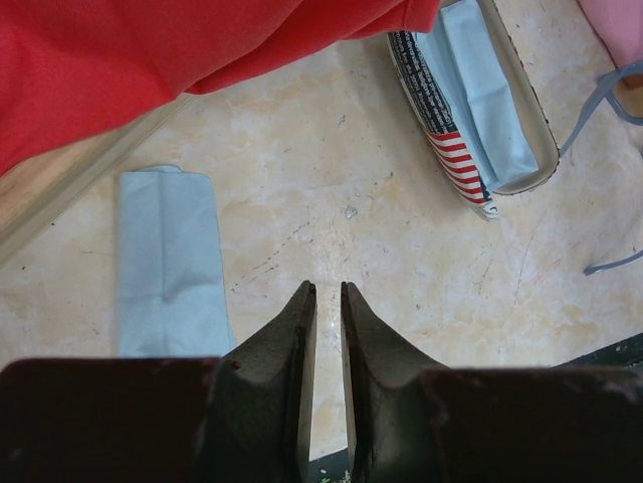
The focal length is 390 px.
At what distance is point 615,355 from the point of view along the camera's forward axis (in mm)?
387

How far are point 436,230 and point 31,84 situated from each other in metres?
0.262

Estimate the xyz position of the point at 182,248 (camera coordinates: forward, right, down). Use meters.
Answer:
(0.237, -0.087, 0.004)

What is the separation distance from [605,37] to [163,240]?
43.4 centimetres

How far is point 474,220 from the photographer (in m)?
0.320

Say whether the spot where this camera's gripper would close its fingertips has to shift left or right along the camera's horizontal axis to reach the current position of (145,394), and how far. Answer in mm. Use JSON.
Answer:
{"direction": "left", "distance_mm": 16}

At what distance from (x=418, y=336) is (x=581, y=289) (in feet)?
0.600

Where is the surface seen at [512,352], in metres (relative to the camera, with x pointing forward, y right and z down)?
(0.333, 0.159, 0.094)

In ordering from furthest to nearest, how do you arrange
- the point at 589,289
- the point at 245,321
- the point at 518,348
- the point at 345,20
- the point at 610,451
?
the point at 589,289 > the point at 518,348 > the point at 245,321 > the point at 345,20 > the point at 610,451

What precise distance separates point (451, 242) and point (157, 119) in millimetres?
227

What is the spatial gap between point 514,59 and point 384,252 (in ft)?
0.540

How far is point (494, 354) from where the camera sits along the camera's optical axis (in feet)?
1.069

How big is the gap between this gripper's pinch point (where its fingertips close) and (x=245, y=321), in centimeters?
12.0

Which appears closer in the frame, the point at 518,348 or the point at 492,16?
the point at 492,16

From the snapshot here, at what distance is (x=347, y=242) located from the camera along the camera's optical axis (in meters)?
0.279

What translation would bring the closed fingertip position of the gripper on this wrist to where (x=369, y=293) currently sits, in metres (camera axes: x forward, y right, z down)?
(0.136, 0.030, 0.018)

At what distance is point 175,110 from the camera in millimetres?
236

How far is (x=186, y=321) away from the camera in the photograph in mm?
238

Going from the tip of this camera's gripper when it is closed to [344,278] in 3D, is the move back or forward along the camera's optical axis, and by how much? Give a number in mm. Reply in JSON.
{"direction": "forward", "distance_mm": 129}

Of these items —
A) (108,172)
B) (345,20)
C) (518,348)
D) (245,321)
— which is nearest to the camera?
(345,20)

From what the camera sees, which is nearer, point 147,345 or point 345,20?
point 345,20

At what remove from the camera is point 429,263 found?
304 mm

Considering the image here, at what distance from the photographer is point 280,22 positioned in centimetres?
12.9

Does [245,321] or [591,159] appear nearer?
[245,321]

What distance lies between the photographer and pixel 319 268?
0.271 m

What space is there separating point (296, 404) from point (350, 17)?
0.113 metres

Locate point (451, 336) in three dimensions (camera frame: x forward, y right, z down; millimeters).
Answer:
(310, 99, 75)
